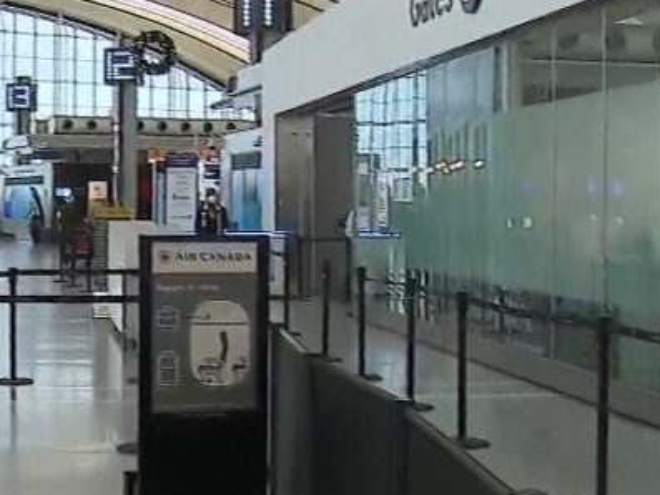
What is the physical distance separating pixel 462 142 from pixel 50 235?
33927 mm

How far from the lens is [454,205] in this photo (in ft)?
49.8

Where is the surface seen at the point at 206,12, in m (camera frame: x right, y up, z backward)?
(-6.28, 12.00, -71.08)

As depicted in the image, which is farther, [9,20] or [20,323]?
[9,20]

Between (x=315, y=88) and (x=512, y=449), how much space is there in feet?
41.2

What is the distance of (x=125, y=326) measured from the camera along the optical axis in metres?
14.1

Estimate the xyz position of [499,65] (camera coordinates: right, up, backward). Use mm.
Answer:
(1616, 1743, -13497)

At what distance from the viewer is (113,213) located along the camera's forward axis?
2125cm

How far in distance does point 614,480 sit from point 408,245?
30.6 ft

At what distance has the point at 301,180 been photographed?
2301cm

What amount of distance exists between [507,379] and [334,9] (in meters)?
8.18

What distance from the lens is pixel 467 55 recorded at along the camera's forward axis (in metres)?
14.4

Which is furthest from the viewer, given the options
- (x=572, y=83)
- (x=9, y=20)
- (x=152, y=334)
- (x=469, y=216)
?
(x=9, y=20)

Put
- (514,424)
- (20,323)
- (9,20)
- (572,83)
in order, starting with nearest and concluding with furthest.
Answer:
1. (514,424)
2. (572,83)
3. (20,323)
4. (9,20)

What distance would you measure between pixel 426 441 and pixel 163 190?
2230 cm

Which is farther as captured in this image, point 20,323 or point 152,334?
point 20,323

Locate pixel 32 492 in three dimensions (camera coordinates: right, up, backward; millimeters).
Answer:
(-1561, -1286, -7290)

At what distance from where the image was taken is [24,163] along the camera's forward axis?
2114 inches

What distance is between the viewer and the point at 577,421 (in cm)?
1012

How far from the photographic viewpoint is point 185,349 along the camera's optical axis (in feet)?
18.3

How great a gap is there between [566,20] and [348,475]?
26.3ft

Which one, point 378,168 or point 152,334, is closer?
point 152,334

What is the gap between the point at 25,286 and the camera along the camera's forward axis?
79.9 ft
